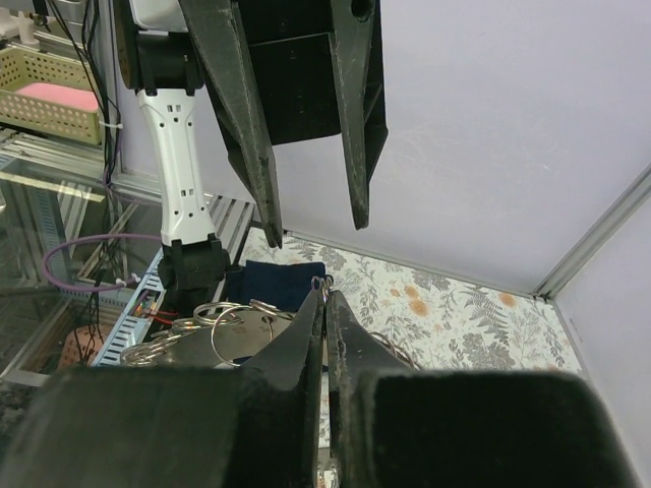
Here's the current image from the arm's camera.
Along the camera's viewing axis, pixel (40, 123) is 83.9 cm out.
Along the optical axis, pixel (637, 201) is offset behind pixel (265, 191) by 62.9 cm.
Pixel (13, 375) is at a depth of 49.3 cm.
